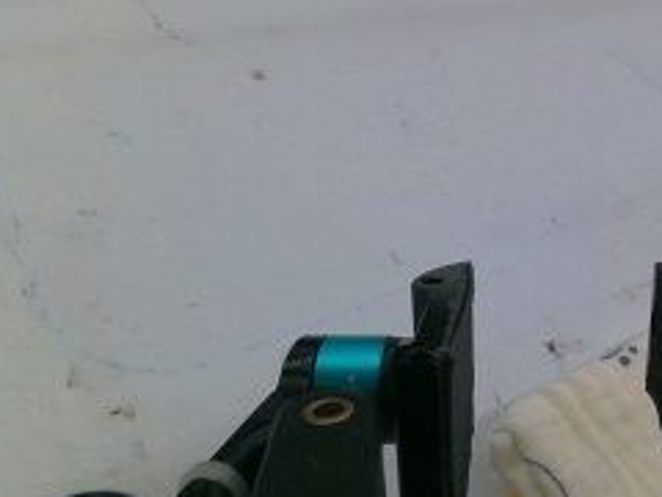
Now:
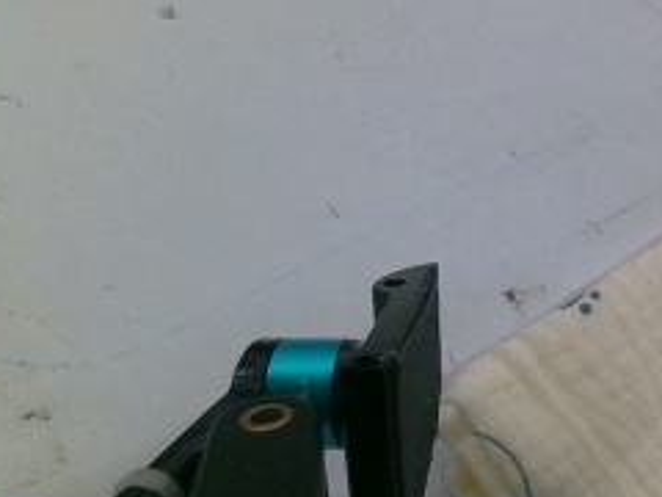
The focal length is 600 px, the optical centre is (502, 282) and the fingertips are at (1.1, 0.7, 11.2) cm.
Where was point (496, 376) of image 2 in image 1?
[545, 412]
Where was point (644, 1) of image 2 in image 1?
out of view
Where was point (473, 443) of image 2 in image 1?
[524, 469]
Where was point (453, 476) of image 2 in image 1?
out of view
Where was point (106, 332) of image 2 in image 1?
[188, 344]
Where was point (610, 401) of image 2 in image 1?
[646, 447]
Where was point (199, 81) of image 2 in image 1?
[283, 134]
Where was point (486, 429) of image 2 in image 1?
[537, 457]
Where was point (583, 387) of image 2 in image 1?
[621, 432]
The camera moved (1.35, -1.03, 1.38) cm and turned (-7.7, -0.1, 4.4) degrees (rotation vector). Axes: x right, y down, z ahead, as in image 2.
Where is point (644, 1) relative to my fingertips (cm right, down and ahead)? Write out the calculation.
In image 1: out of view, so can't triangulate
Estimated depth ≈ 29.1 cm
Right of the camera ≈ 6.9 cm
Down from the camera ≈ -13.8 cm
From the fingertips = (right, down, depth) - fingertips = (6.9, -13.8, 29.1) - (1.1, 0.7, 11.2) = (5.8, -14.5, 17.9) cm
Between the fingers? no
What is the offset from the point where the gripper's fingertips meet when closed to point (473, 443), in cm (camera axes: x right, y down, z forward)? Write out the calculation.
In image 1: (524, 469)
Lens distortion: small
Corrected for the turn = (524, 469) rotated by (7.7, 0.1, -4.4) degrees = (535, 382)
Disparity in x = 535 - 473 = 62 px
Pixels from centre = 535 - 502 = 33 px
Depth = (focal length · move right - pixels from centre · move ahead) / disparity = (600 · 1.35 - 33 · 1.38) / 62 = (810 - 45.54) / 62 = 764.46 / 62 = 12.3 cm
Right of the camera = (x - centre x) · depth / focal length = (473 - 502) · 12.3 / 600 = -0.6 cm
Down from the camera = (y - centre y) · depth / focal length = (443 - 282) · 12.3 / 600 = 3.3 cm
From the fingertips = (right, down, depth) - fingertips = (-0.6, 3.3, 12.3) - (1.1, 0.7, 11.2) = (-1.7, 2.6, 1.1) cm
Between the fingers? no
